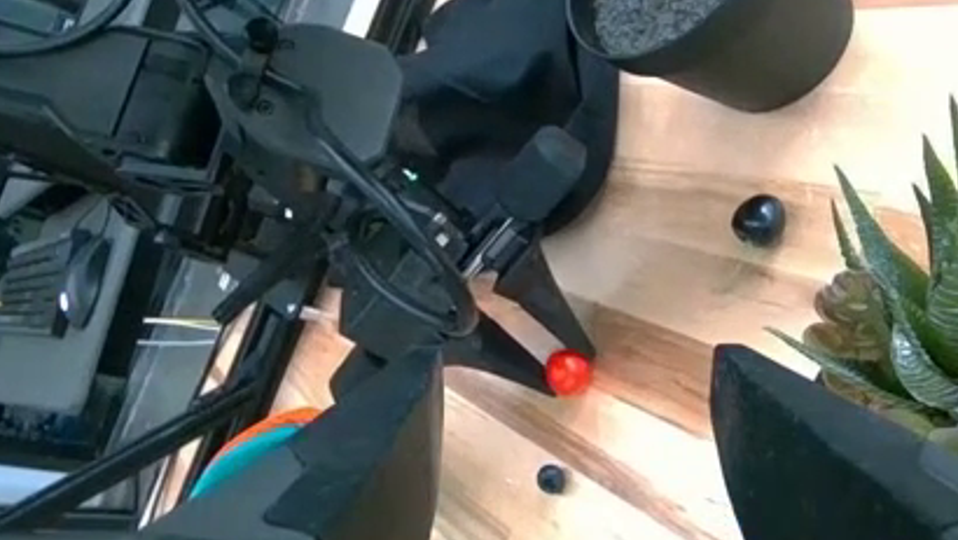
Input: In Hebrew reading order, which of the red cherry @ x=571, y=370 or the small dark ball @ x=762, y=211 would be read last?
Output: The red cherry.
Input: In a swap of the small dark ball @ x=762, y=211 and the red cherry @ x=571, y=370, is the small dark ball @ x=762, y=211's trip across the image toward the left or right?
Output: Left.
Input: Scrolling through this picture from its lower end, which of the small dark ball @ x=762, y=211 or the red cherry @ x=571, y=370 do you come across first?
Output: The red cherry.
